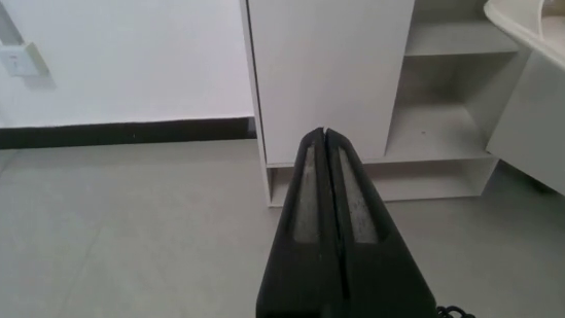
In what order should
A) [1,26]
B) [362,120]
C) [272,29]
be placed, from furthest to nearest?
1. [1,26]
2. [362,120]
3. [272,29]

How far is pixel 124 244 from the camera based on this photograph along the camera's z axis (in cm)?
76.2

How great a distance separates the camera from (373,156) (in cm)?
70.8

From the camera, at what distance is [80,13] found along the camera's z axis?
2.524ft

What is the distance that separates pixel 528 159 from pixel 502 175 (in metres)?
0.246

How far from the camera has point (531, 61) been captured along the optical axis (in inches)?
22.18

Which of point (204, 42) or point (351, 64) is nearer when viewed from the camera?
point (351, 64)

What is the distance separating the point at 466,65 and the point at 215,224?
2.344ft

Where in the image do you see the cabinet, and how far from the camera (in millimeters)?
(329, 57), 554 millimeters

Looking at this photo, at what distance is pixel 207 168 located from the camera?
0.915 meters

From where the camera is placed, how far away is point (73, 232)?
0.790 metres

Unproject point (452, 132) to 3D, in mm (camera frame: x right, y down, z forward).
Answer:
(397, -63, 767)

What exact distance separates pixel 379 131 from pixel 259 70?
0.268 metres

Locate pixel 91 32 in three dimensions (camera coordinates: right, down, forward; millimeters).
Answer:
(-452, -299, 797)

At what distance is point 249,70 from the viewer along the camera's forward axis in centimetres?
55.8

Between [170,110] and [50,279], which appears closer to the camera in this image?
[50,279]

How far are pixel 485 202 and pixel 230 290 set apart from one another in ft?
2.116

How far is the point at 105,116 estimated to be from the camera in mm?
948
